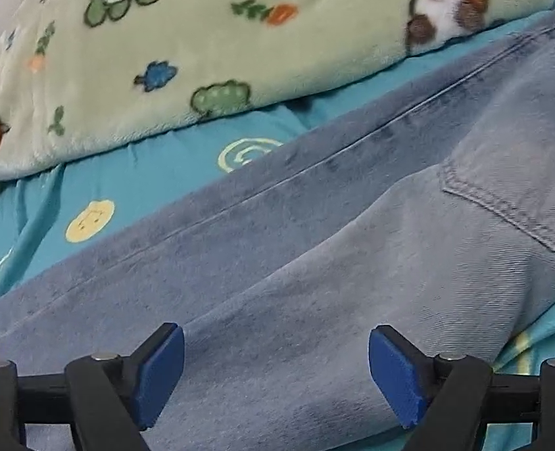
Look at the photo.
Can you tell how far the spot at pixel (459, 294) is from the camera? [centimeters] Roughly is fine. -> Around 22 cm.
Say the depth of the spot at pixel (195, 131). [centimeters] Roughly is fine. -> 54 cm from the camera.
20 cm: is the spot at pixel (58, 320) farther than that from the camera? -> Yes
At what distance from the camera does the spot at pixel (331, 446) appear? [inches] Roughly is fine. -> Close to 8 in.
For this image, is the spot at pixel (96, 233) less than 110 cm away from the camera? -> Yes
